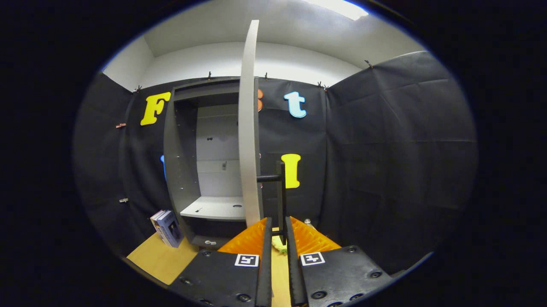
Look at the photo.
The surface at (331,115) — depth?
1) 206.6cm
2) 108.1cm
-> 2) 108.1cm
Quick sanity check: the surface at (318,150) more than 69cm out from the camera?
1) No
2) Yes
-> 2) Yes
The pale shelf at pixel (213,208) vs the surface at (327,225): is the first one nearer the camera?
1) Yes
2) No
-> 1) Yes
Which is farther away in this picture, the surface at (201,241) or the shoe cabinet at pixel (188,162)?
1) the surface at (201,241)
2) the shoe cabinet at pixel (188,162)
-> 2) the shoe cabinet at pixel (188,162)
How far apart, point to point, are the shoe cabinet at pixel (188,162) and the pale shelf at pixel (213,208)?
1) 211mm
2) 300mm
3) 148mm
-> 2) 300mm
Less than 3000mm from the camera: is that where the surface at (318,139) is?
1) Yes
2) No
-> 1) Yes
